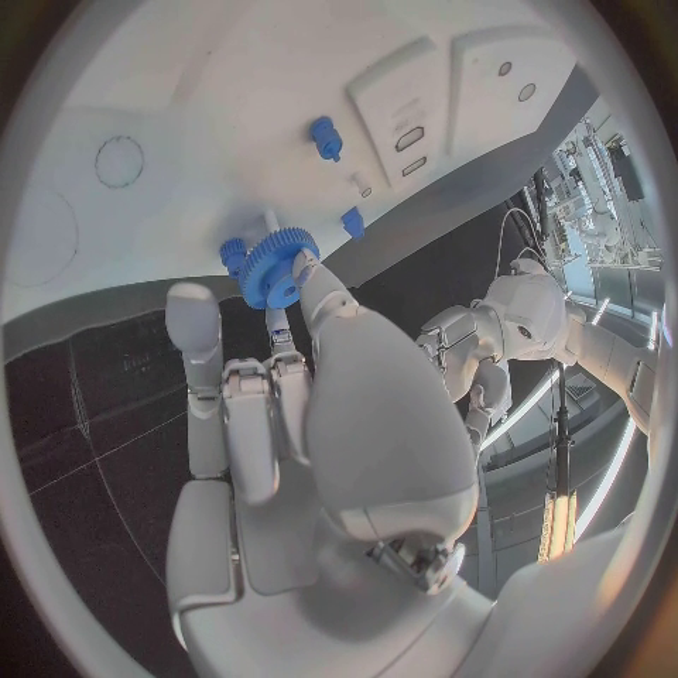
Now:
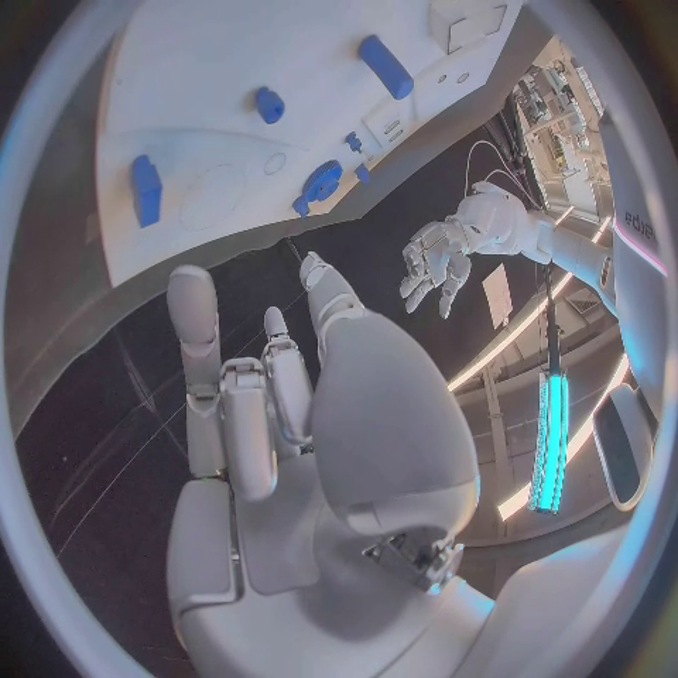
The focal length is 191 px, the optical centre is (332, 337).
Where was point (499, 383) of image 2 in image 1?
[488, 472]
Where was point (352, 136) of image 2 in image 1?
[326, 126]
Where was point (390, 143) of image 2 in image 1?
[403, 179]
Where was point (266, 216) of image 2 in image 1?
[167, 267]
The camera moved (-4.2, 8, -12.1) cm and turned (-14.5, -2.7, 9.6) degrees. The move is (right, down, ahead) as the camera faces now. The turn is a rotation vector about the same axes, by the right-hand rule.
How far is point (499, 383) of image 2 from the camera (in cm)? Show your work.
Match in image 1: (488, 472)
Lens distortion: too large to triangulate
Estimated depth ≈ 219.9 cm
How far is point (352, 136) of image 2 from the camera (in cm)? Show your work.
Match in image 1: (326, 126)
Lens distortion: too large to triangulate
Estimated depth ≈ 17.5 cm
